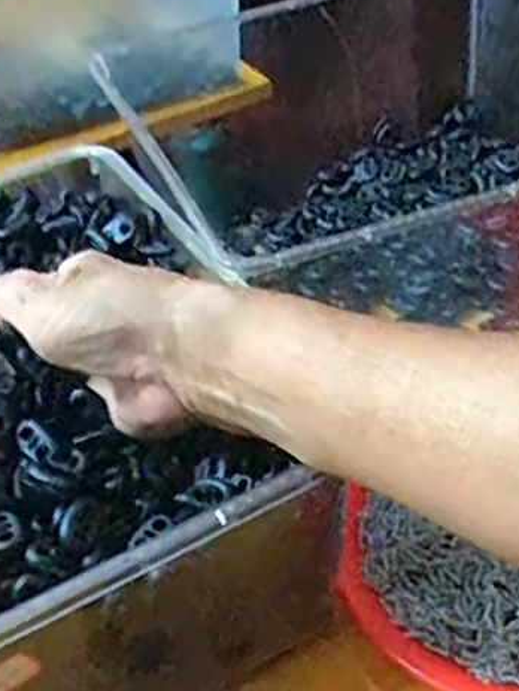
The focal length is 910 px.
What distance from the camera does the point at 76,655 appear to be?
1.392 feet

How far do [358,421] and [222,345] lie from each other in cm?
6.0

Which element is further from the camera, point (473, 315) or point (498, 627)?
point (473, 315)

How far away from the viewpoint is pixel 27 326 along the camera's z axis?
356mm

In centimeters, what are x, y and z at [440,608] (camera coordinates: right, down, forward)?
(8.7, 12.5, 41.8)

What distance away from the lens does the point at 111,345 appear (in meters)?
0.34

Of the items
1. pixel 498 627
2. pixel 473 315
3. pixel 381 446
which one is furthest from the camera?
pixel 473 315

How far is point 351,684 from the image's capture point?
409mm

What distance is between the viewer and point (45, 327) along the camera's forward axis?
1.153ft

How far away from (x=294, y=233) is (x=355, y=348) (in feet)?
1.35

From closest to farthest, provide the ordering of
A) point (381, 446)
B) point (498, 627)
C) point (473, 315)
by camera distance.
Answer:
1. point (381, 446)
2. point (498, 627)
3. point (473, 315)

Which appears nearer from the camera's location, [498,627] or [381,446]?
[381,446]

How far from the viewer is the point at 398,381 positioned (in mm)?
289

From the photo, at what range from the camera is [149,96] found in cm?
98.6

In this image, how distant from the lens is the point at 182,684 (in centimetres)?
42.0

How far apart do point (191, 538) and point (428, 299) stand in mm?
350

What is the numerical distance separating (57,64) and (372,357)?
841mm

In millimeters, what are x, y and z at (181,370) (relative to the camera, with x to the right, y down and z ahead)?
(-28, 10, 340)

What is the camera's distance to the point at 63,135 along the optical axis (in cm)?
94.8

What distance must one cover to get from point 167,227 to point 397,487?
22.7cm

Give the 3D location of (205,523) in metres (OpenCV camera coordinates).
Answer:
(-0.019, 0.063, 0.321)

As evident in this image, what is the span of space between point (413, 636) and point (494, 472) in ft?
0.56
